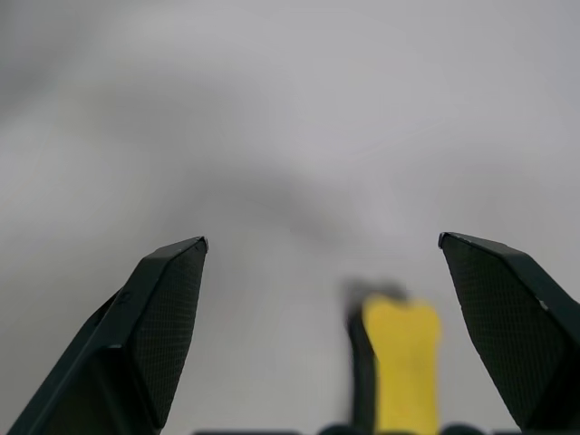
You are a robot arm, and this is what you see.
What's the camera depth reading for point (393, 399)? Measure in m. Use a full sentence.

The distance from the camera to point (393, 399) comes out to 0.160 m.

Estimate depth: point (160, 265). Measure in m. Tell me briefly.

Looking through the camera, point (160, 265) is about 0.075 m away.

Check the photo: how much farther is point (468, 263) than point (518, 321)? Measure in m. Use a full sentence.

Relative to the camera, point (468, 263) is deeper than point (518, 321) by 0.020 m.

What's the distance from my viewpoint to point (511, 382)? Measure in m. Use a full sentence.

From the look of it, point (511, 382) is 0.071 m from the camera.

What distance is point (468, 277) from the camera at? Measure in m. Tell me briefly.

The image puts point (468, 277) at a depth of 0.089 m.

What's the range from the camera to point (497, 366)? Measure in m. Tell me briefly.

The camera sees point (497, 366) at a depth of 0.076 m.

